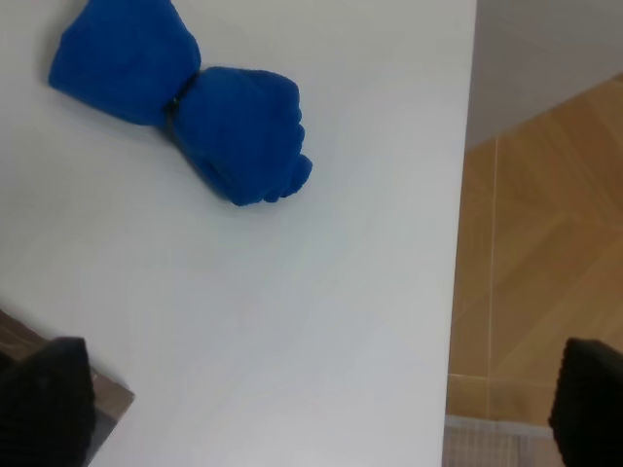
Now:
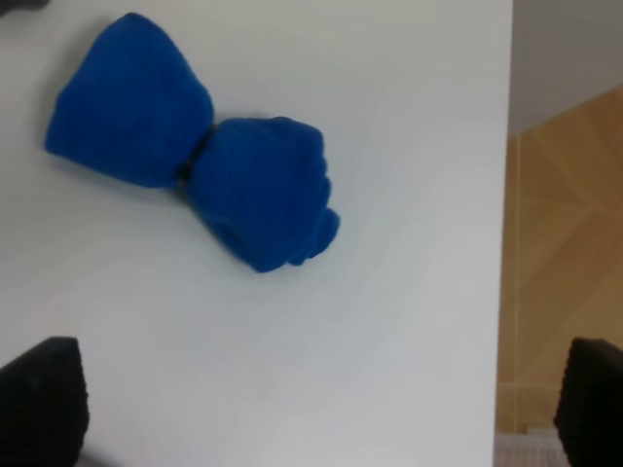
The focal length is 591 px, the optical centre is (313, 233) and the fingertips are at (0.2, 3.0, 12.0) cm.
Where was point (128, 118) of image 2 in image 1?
[123, 56]
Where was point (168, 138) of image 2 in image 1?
[158, 76]
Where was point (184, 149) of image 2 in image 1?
[171, 88]
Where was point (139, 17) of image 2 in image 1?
out of view
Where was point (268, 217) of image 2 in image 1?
[246, 152]
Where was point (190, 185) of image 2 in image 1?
[176, 121]
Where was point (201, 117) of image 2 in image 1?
[187, 60]
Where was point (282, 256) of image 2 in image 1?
[258, 189]
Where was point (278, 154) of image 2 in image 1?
[257, 99]
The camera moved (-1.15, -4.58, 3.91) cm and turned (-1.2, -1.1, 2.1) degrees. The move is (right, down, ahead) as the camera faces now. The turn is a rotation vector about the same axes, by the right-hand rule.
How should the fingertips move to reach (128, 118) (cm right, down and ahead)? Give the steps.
Match in image 1: (123, 56)
Lens distortion: small
Corrected for the turn = (123, 56) rotated by (1.2, 1.1, -2.1) degrees = (128, 50)
Disparity in y = 50 - 118 = -68 px
Pixels from centre = 50 - 233 = -183 px
Depth = (focal length · move down - pixels from centre · move ahead) / disparity = (591 · (-4.58) - (-183) · 3.91) / (-68) = (-2706.78 - (-715.53)) / (-68) = -1991.25 / (-68) = 29.3 cm
Right of the camera = (x - centre x) · depth / focal length = (128 - 313) · 29.3 / 591 = -9.2 cm
Down from the camera = (y - centre y) · depth / focal length = (118 - 233) · 29.3 / 591 = -5.7 cm
Offset = (right, down, depth) - fingertips = (-9.2, -5.7, 29.3) - (0.2, 3.0, 12.0) = (-9.4, -8.7, 17.3) cm
Between the fingers? no
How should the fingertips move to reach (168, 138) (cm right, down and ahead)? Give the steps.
Match in image 1: (158, 76)
Lens distortion: small
Corrected for the turn = (158, 76) rotated by (1.2, 1.1, -2.1) degrees = (163, 69)
Disparity in y = 69 - 138 = -69 px
Pixels from centre = 69 - 233 = -164 px
Depth = (focal length · move down - pixels from centre · move ahead) / disparity = (591 · (-4.58) - (-164) · 3.91) / (-69) = (-2706.78 - (-641.24)) / (-69) = -2065.54 / (-69) = 29.9 cm
Right of the camera = (x - centre x) · depth / focal length = (168 - 313) · 29.9 / 591 = -7.3 cm
Down from the camera = (y - centre y) · depth / focal length = (138 - 233) · 29.9 / 591 = -4.8 cm
Offset = (right, down, depth) - fingertips = (-7.3, -4.8, 29.9) - (0.2, 3.0, 12.0) = (-7.5, -7.8, 17.9) cm
Between the fingers? no
